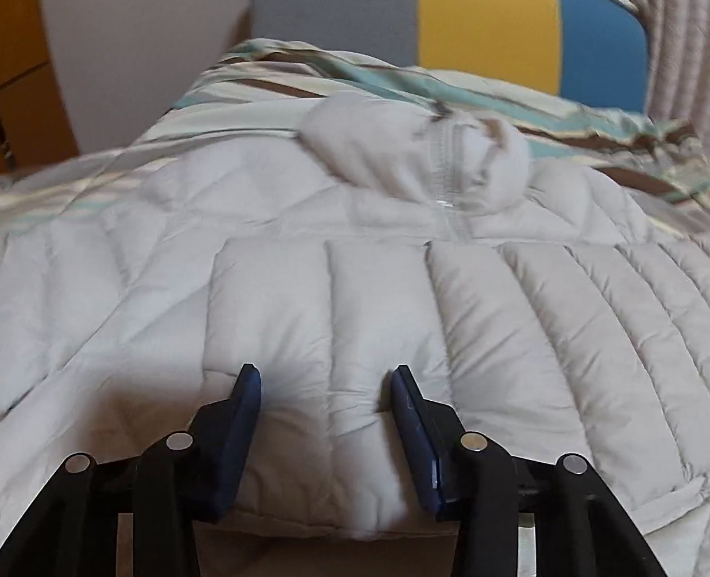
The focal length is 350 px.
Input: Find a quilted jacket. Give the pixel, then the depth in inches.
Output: [325, 272], 6.1 inches
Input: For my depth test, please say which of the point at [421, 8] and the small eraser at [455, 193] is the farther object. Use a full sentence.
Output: I can't see the small eraser here.
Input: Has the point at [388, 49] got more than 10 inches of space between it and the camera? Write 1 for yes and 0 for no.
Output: 1
